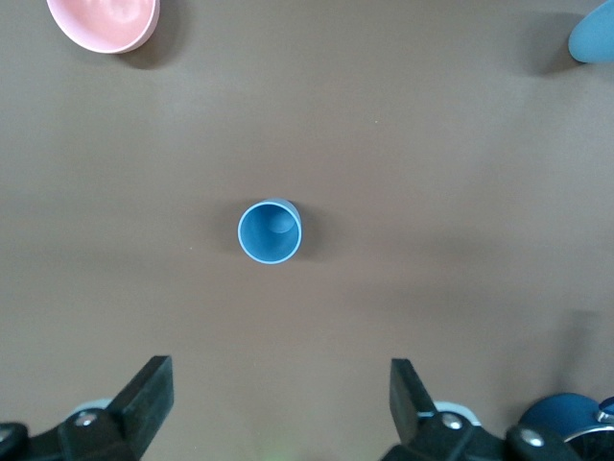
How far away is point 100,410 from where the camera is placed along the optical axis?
10.9cm

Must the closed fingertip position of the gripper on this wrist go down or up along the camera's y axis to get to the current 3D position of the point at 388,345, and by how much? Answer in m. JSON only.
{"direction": "down", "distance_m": 0.126}

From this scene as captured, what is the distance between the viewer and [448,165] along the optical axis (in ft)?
1.751

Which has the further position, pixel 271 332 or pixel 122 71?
pixel 271 332

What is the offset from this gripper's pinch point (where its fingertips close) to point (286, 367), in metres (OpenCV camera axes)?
(-0.028, 0.168, 0.460)

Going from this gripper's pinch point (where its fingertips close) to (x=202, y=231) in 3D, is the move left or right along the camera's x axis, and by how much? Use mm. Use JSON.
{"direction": "left", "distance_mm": 153}

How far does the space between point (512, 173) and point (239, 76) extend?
41.3 cm

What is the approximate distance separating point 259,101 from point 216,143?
0.087 meters

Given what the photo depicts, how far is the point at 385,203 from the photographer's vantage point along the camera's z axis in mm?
550

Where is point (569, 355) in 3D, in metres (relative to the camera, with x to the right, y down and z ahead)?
(0.425, 0.202, 0.600)

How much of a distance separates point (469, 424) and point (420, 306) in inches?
19.93

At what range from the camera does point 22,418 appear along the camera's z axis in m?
0.667

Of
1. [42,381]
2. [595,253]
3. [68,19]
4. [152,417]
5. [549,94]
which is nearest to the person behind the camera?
[152,417]

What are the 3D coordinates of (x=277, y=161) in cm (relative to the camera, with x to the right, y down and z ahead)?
(-4.6, -10.2, 54.1)

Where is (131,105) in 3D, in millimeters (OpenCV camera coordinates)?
(-255, -182, 529)

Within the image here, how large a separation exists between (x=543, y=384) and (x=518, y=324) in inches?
4.90

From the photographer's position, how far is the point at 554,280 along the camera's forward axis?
0.570 metres

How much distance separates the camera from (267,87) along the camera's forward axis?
0.517 metres

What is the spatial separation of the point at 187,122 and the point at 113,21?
158 mm

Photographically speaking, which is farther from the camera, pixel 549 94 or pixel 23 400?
pixel 23 400

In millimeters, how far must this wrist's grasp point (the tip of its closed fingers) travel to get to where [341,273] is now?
420

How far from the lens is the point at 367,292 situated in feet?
1.922

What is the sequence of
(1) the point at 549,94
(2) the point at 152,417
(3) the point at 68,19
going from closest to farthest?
(2) the point at 152,417, (3) the point at 68,19, (1) the point at 549,94

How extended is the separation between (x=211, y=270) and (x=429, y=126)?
1.281 ft

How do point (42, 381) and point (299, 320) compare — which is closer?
point (299, 320)

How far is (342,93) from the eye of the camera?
20.27 inches

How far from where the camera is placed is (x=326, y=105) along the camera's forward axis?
0.520 m
